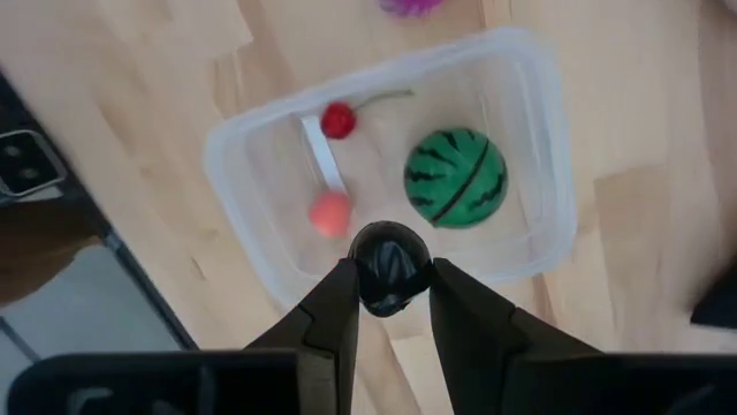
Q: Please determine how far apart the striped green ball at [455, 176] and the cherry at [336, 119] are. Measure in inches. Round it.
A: roughly 3 inches
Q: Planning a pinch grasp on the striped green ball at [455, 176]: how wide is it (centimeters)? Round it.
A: About 6 centimeters.
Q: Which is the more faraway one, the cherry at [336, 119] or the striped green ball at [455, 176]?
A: It would be the cherry.
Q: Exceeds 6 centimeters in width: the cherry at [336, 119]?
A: Nope.
